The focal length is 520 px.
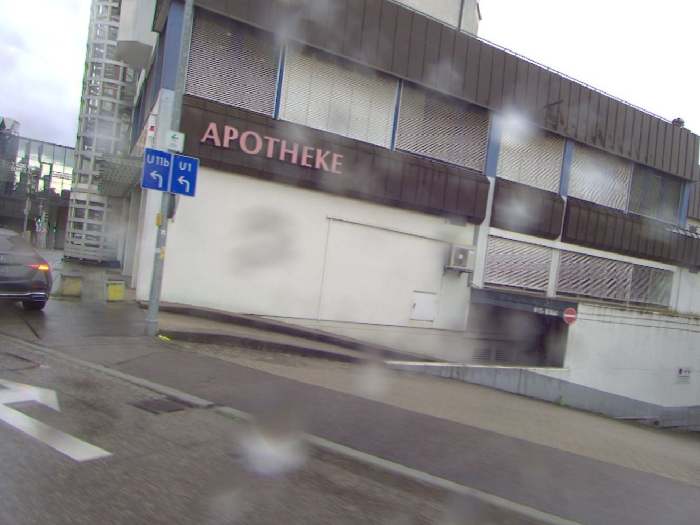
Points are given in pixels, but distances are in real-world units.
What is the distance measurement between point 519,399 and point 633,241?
1273 cm

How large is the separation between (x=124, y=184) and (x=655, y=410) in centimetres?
1836

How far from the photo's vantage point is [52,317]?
9.82 metres

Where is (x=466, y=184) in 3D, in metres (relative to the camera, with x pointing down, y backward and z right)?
(-2.41, -16.63, 3.73)

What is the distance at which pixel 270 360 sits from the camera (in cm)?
893

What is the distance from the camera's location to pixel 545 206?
715 inches

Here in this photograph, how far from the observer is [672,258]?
21337mm

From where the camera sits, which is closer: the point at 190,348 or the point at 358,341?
the point at 190,348

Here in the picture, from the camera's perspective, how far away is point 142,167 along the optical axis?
872 cm

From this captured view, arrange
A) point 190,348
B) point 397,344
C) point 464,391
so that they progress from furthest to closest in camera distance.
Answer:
point 397,344 → point 464,391 → point 190,348

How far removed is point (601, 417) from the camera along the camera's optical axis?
496 inches

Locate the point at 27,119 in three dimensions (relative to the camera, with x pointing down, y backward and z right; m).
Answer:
(-1.97, -8.03, -4.61)

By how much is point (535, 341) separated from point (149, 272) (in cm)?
1315

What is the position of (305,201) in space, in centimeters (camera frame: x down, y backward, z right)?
(-164, -1479, -119)

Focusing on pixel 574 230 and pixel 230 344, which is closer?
pixel 230 344

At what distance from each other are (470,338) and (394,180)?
5.84 metres

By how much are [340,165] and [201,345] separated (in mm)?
7177

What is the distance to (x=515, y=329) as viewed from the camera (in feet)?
59.8

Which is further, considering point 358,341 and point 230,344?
point 358,341

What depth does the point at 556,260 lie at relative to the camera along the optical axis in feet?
61.9

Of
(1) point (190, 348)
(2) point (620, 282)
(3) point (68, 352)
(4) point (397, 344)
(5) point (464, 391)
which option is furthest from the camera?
(2) point (620, 282)

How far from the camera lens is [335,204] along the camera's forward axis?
1517 centimetres

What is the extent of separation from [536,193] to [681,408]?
8115mm
